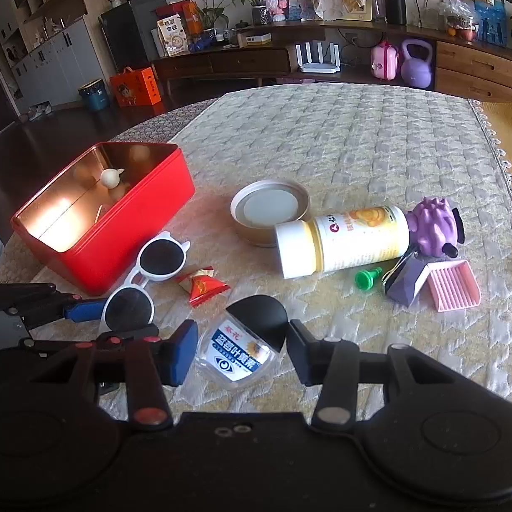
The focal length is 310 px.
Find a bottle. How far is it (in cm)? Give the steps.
Position in the image: (367, 235)
Endpoints: (338, 214), (348, 267)
Size in the image = √((348 - 338)² + (267 - 214)²) = 54 px
True size ≈ 4.2 cm
Depth = focal length × true size / size in the image = 310 × 4.2 / 54 = 24.1 cm
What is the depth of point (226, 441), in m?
0.050
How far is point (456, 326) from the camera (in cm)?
19.4
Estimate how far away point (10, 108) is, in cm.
359.0
